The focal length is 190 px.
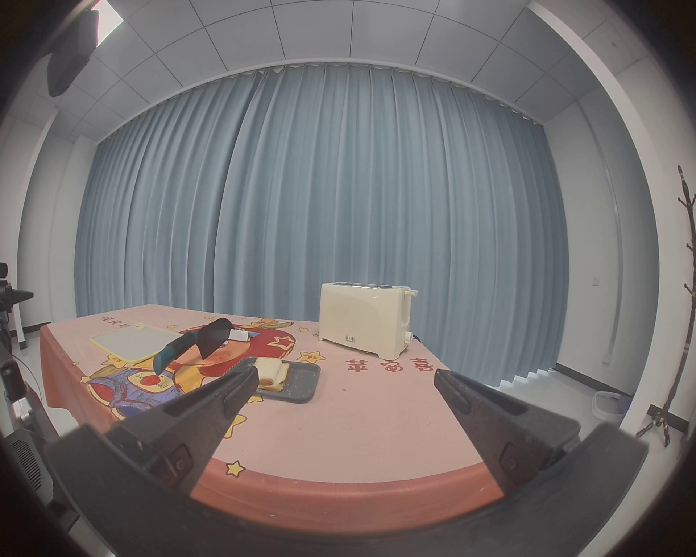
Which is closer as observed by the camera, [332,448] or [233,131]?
[332,448]

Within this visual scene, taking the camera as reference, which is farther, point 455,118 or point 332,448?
point 455,118

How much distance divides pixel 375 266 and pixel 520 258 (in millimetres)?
1223

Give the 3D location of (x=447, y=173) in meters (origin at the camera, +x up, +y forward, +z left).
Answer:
(0.762, 1.165, -0.725)

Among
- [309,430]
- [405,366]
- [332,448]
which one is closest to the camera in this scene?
[332,448]

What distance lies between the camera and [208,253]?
112.4 cm

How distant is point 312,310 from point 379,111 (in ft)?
5.10

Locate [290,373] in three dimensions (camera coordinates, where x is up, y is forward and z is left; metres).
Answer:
(-0.175, 0.316, 0.105)

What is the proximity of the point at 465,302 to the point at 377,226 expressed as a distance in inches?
32.16

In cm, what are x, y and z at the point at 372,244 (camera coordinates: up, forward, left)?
(21.3, 115.8, -15.3)

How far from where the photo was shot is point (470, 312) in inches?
47.33

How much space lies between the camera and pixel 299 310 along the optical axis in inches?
45.87

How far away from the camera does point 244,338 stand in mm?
441

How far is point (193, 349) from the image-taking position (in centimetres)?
35.0

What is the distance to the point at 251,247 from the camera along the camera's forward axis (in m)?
1.16

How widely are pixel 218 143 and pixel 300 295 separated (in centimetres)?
139.5

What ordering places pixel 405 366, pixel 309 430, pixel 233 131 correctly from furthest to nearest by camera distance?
pixel 233 131
pixel 405 366
pixel 309 430

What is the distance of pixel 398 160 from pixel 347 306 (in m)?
1.18

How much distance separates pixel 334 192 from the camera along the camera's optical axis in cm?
114.9

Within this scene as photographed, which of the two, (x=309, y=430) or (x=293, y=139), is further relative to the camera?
(x=293, y=139)

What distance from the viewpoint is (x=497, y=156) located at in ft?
3.79

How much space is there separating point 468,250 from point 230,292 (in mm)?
1687

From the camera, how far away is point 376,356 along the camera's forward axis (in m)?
0.41
